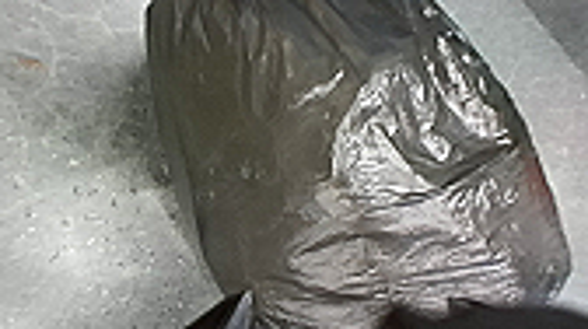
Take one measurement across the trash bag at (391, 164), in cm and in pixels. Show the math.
Real span ≈ 21.6 cm
Opposite edges: (187, 164), (537, 164)
Apparent span = 537 − 187 = 350 px
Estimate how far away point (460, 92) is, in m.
0.179
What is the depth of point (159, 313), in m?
0.324
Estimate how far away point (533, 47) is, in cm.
61.4
